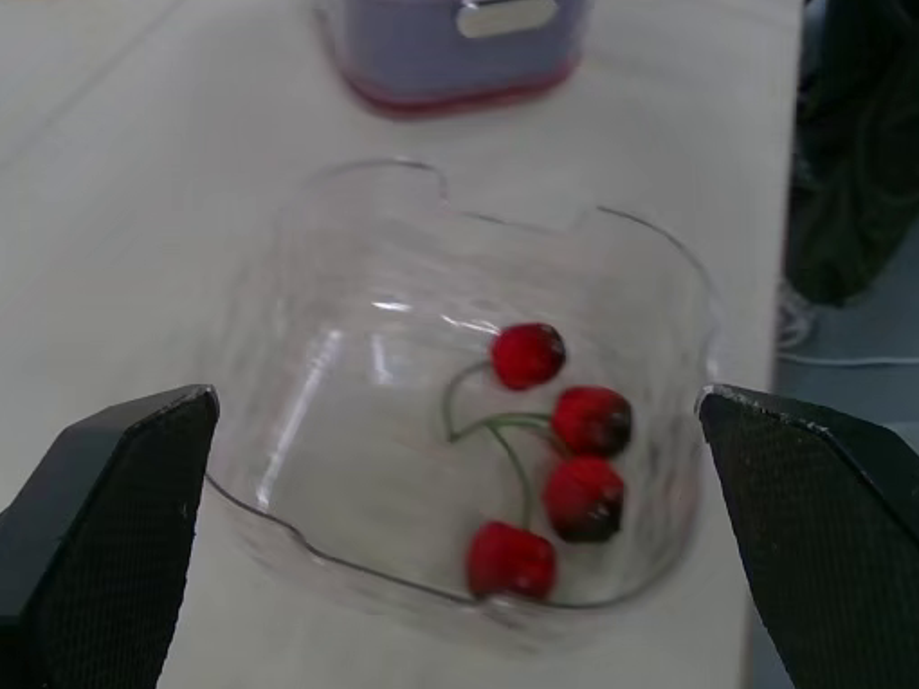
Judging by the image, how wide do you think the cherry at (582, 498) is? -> Approximately 2.6cm
